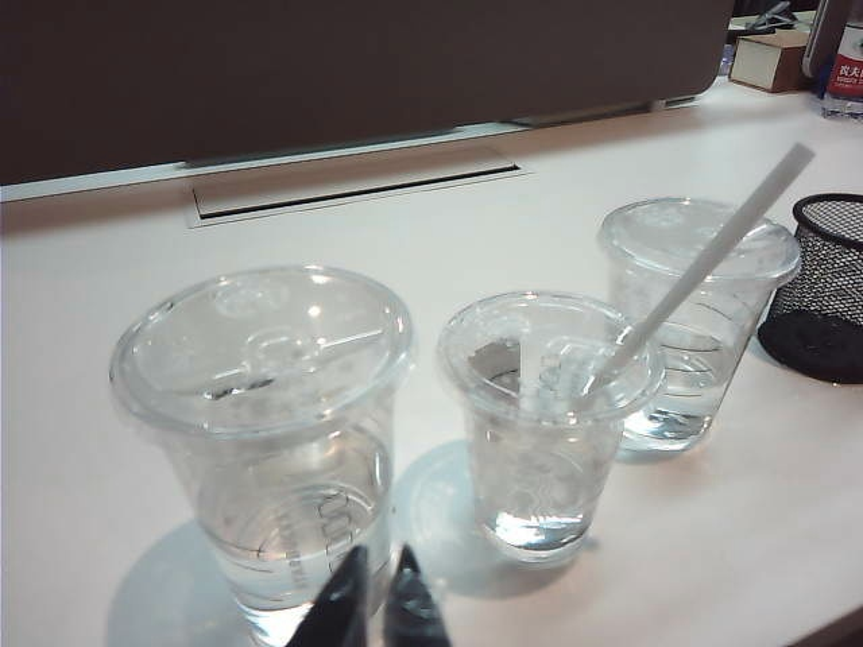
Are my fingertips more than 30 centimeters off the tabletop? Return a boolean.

false

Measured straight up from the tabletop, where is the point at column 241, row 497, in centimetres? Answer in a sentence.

The point at column 241, row 497 is 11.1 centimeters above the tabletop.

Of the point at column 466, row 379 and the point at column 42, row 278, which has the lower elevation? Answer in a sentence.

The one that's lower is the point at column 42, row 278.

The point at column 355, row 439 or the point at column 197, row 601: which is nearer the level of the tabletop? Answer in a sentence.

The one that's lower is the point at column 197, row 601.

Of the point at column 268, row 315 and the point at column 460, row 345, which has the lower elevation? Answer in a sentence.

Of the point at column 268, row 315 and the point at column 460, row 345, the point at column 460, row 345 is lower.

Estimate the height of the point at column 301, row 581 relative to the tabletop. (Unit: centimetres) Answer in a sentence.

Relative to the tabletop, the height of the point at column 301, row 581 is 6.2 centimeters.

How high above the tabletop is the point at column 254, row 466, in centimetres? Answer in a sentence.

The point at column 254, row 466 is 12.6 centimeters above the tabletop.

